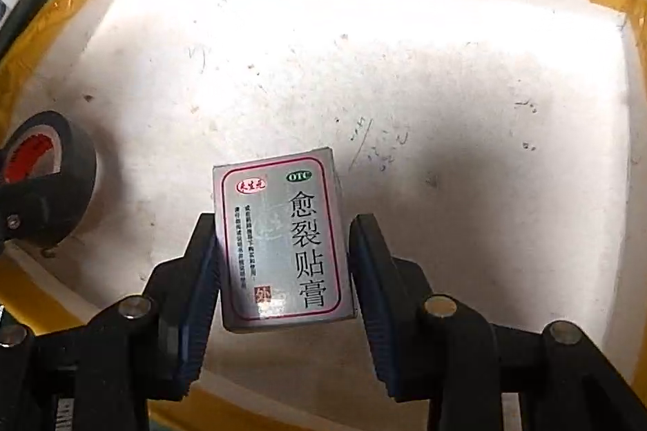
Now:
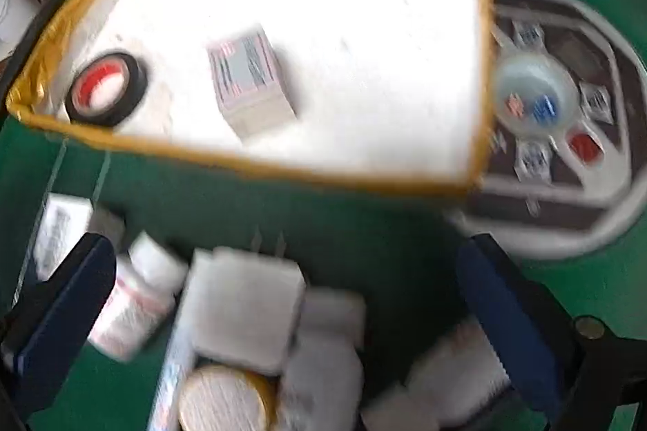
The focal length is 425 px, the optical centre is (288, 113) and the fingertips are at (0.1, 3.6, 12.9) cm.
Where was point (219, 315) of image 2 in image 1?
out of view
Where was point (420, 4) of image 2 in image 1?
[552, 110]
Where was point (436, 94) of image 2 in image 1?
[568, 282]
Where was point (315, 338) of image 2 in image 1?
out of view
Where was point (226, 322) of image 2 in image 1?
out of view
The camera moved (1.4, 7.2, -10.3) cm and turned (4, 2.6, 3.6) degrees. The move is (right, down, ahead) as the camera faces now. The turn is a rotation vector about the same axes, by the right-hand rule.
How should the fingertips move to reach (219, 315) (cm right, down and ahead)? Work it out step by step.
Match in image 1: out of view, so can't triangulate
Depth by eye ≈ 17.4 cm
Right of the camera ≈ -3.1 cm
Down from the camera ≈ 9.1 cm
Offset = (right, down, depth) − fingertips = (-3.1, 9.1, 17.4) − (0.1, 3.6, 12.9) = (-3.2, 5.5, 4.5) cm
Would closing now pinch that exact spot? no
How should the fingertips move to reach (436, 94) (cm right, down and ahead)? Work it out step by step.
Match in image 1: (568, 282)
Lens distortion: too large to triangulate
Depth by eye ≈ 21.9 cm
Right of the camera ≈ 8.0 cm
Down from the camera ≈ -1.1 cm
Offset = (right, down, depth) − fingertips = (8.0, -1.1, 21.9) − (0.1, 3.6, 12.9) = (7.9, -4.7, 9.0) cm
Would closing now pinch that exact spot? no
